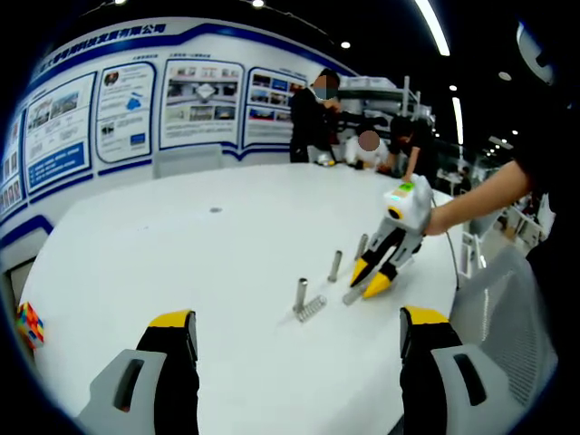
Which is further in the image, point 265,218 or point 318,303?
point 265,218

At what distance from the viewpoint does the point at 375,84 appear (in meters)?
1.94

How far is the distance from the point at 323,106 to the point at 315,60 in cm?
160.0

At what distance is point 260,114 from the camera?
2.14 meters

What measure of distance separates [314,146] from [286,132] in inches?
45.86

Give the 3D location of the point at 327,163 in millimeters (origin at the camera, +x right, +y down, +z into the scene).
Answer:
(242, -434, 1361)

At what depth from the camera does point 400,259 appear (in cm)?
25.9

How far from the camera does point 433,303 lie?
10.28 inches

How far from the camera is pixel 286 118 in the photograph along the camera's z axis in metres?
2.41

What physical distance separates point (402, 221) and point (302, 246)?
0.704ft

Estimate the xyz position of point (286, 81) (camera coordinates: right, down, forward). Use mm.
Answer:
(-109, -1926, 2110)

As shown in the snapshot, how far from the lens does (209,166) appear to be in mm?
1013

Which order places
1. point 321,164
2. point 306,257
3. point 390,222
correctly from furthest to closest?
1. point 321,164
2. point 306,257
3. point 390,222

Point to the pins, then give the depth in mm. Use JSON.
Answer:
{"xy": [301, 295], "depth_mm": 235}

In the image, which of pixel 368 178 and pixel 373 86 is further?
pixel 373 86

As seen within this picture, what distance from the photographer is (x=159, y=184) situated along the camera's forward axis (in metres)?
0.73

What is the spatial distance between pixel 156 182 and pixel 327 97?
59.46 inches

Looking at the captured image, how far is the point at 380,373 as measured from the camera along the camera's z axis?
160mm
